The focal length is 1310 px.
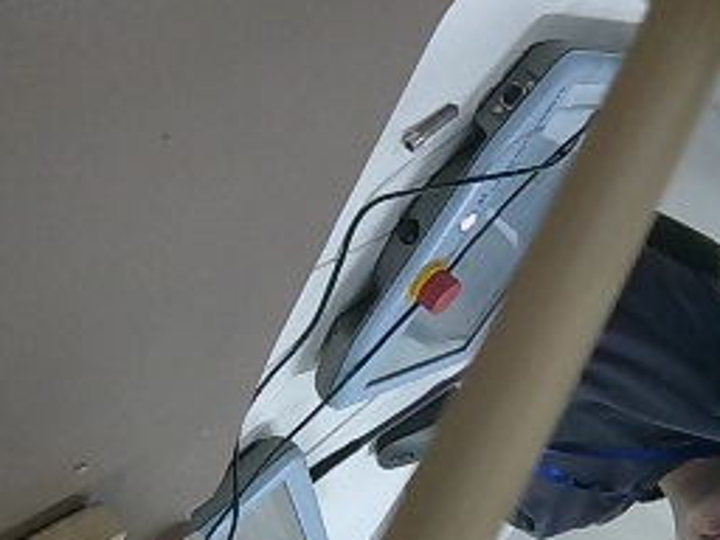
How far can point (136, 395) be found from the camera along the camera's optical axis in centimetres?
43.9

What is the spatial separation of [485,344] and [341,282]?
0.718m

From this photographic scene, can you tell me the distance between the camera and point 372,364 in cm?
89.4

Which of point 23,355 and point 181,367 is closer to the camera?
point 23,355

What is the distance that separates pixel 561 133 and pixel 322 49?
19.79 inches

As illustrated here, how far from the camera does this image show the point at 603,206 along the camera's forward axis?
120 mm

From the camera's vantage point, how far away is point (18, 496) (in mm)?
425

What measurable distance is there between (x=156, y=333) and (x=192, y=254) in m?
0.036

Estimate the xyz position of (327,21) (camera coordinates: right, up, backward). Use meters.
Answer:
(-0.008, 0.066, -0.355)

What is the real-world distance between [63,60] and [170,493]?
277mm

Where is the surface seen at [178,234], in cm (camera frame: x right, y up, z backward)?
(-5.1, 1.0, -37.9)

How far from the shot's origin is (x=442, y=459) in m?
0.114

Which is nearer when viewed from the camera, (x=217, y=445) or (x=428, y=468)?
(x=428, y=468)

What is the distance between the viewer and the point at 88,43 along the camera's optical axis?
0.937 feet

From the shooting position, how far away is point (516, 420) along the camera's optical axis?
114 millimetres

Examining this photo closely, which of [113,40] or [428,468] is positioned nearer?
[428,468]

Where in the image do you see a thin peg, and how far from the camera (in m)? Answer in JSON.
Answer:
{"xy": [516, 367], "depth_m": 0.116}

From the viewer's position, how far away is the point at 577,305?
117 mm
